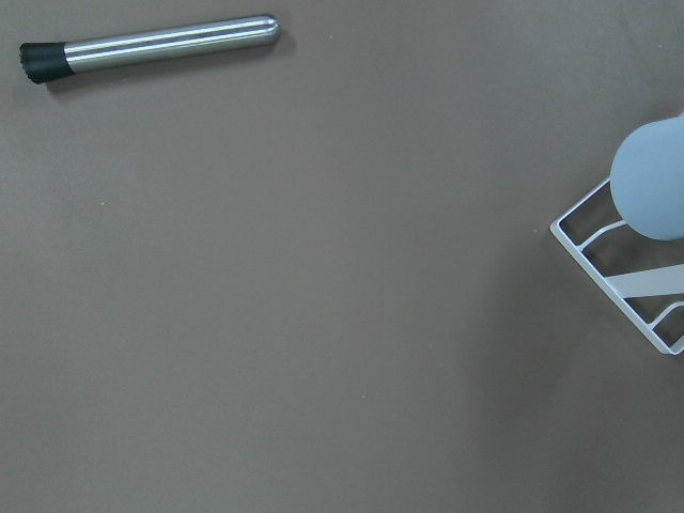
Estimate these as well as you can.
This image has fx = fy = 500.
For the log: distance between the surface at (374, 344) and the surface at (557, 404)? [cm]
14.4
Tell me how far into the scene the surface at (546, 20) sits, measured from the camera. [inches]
16.4
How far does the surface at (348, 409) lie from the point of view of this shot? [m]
0.376
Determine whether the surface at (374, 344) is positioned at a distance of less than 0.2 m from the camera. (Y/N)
N
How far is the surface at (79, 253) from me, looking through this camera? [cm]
39.4
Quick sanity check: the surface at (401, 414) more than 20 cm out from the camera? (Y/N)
Y
